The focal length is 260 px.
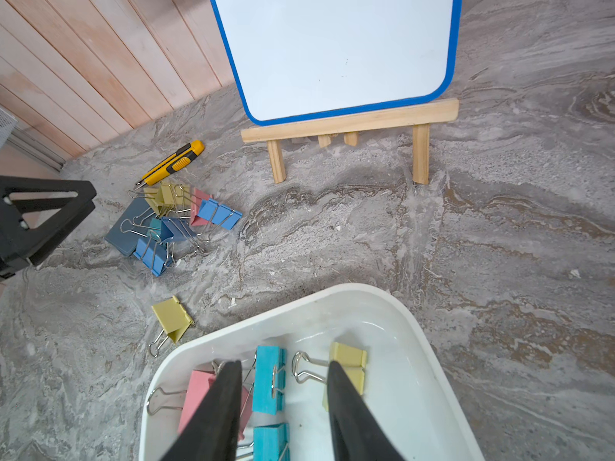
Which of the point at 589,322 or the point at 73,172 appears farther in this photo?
the point at 73,172

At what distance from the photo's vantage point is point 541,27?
0.349 metres

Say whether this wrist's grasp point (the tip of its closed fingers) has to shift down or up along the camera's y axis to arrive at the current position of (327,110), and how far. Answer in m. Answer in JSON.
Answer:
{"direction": "up", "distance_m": 0.170}

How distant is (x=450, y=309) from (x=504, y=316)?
38 mm

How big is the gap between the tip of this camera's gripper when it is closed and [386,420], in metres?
0.180

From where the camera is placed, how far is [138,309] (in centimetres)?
36.5

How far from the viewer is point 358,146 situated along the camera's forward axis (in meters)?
0.361

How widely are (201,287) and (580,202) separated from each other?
1.357 feet

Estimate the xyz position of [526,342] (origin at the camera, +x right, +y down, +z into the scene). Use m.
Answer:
(0.173, 0.083, 0.224)

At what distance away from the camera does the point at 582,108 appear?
0.954ft

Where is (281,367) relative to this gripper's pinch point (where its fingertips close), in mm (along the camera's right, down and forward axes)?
(-18, 74, 154)

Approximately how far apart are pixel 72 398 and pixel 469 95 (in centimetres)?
65.4

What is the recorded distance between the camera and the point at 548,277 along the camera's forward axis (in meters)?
0.238

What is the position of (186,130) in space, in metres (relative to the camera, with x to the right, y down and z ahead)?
(-0.265, -0.205, 0.537)

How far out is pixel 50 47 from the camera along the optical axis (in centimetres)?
49.7

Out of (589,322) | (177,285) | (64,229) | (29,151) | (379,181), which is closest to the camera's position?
(589,322)

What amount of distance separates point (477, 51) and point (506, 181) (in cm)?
19.7

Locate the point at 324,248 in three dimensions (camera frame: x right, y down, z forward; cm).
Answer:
(1.9, 2.0, 31.3)

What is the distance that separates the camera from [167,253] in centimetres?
37.8

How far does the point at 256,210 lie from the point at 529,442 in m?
0.335

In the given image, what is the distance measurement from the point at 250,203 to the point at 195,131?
0.834 feet

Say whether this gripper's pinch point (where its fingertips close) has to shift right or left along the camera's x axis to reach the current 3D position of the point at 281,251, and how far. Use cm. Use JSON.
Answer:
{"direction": "left", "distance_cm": 2.6}

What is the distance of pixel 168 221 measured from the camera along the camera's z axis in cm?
37.9

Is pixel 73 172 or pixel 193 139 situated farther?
pixel 73 172

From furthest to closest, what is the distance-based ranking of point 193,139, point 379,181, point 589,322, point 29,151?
point 29,151 → point 193,139 → point 379,181 → point 589,322

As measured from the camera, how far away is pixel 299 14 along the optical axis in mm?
236

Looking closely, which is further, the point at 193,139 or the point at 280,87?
the point at 193,139
